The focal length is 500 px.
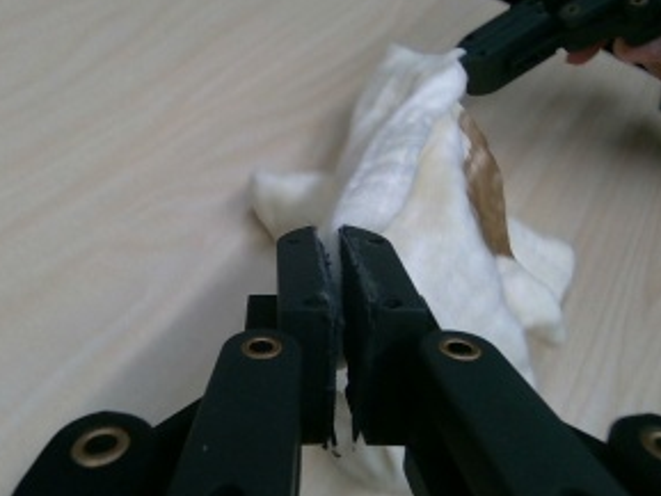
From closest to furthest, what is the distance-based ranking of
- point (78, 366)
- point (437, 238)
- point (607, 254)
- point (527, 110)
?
point (437, 238) → point (78, 366) → point (607, 254) → point (527, 110)

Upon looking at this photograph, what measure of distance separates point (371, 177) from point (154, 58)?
0.585 feet

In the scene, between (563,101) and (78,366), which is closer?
(78,366)

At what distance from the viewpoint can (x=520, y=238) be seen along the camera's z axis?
21.6 centimetres

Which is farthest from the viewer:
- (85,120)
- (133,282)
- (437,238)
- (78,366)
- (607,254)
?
(607,254)

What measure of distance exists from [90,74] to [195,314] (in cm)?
14.5

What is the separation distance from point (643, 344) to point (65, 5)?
335 mm

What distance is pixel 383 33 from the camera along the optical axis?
12.49 inches

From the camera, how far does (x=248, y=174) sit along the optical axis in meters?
0.222

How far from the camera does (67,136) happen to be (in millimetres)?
210

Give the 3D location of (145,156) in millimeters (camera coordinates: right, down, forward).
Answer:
(-83, -41, 214)

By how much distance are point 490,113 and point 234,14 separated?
0.163 metres

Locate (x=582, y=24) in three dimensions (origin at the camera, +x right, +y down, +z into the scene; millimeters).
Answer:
(104, -94, 214)

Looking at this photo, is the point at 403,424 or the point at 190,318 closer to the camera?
the point at 403,424

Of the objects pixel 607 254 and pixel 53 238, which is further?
pixel 607 254

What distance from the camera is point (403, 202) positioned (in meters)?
0.133

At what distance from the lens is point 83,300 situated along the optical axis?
0.170m

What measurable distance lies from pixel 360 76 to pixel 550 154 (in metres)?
0.113

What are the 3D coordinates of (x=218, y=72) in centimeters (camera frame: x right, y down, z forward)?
(-6.0, -9.5, 25.9)

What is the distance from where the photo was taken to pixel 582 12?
0.212 m

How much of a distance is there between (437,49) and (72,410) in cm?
28.8

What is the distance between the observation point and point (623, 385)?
0.674ft

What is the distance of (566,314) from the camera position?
21.9 centimetres
